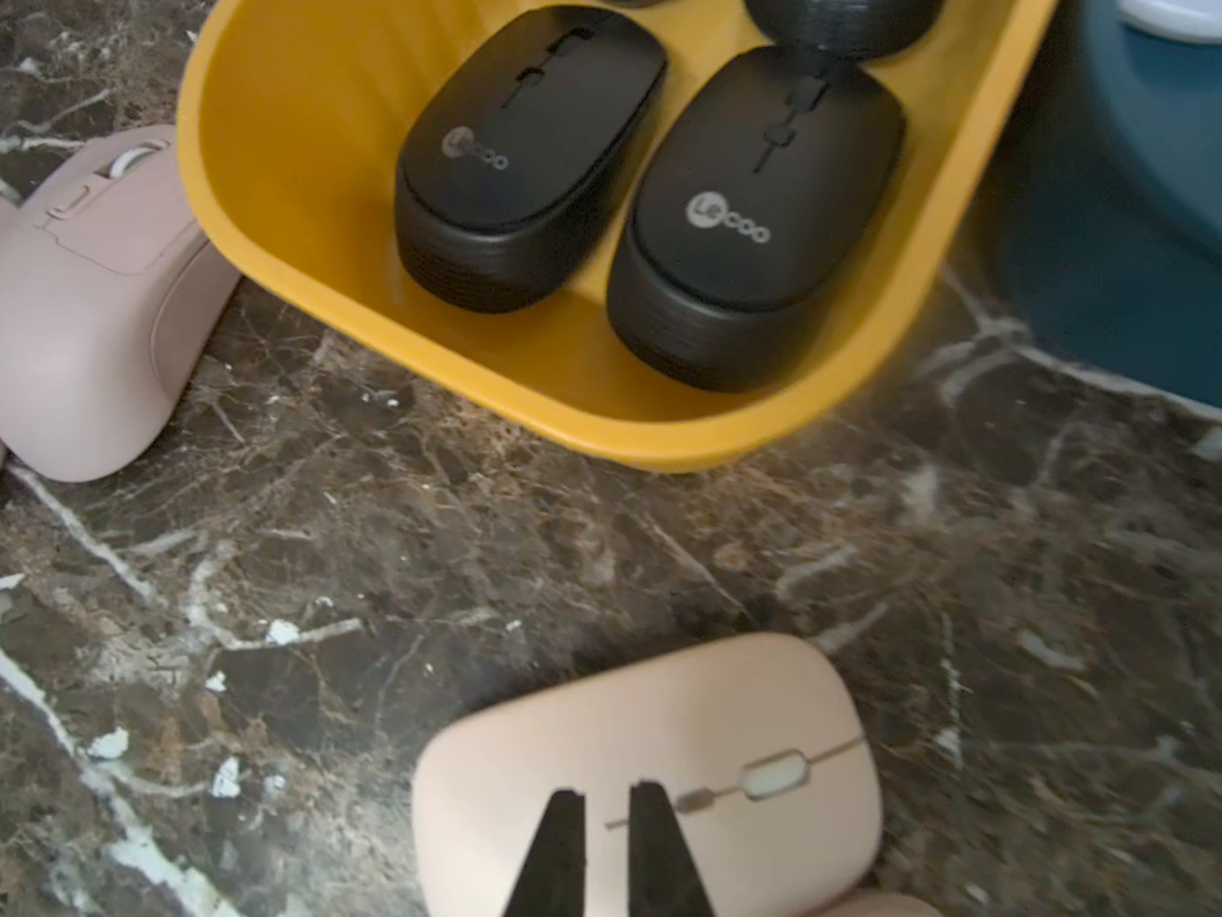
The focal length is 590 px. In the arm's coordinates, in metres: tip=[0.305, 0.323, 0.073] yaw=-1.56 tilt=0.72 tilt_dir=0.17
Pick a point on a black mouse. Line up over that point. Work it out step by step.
Black mouse: at (517, 156)
Going straight down, the gripper lands at: (631, 771)
Offset right in the image ≈ -0.029 m
Offset up in the image ≈ 0.141 m
Image right, in the arm's axes = (cos(yaw), sin(yaw)) = (cos(-1.56), sin(-1.56)) = (0.011, -1.000)
Image up, in the arm's axes = (-sin(yaw), cos(yaw)) = (1.000, 0.011)
Move = offset right × image right + offset up × image up = -0.029 × (0.011, -1.000) + 0.141 × (1.000, 0.011) = (0.141, 0.031) m
Target = tip + move = (0.305, 0.323) + (0.141, 0.031) = (0.446, 0.354) m
Distance to move = √(0.141² + 0.031²) = 0.144 m
Lined up before moving (within 0.02 m)? 0.144 ≥ 0.02, so no
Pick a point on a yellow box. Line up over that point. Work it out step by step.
Yellow box: at (336, 38)
Going straight down, the gripper lands at: (631, 771)
Offset right in the image ≈ -0.075 m
Offset up in the image ≈ 0.168 m
Image right, in the arm's axes = (cos(yaw), sin(yaw)) = (cos(-1.56), sin(-1.56)) = (0.011, -1.000)
Image up, in the arm's axes = (-sin(yaw), cos(yaw)) = (1.000, 0.011)
Move = offset right × image right + offset up × image up = -0.075 × (0.011, -1.000) + 0.168 × (1.000, 0.011) = (0.167, 0.077) m
Target = tip + move = (0.305, 0.323) + (0.167, 0.077) = (0.472, 0.400) m
Distance to move = √(0.167² + 0.077²) = 0.184 m
Lined up before moving (within 0.02 m)? 0.184 ≥ 0.02, so no
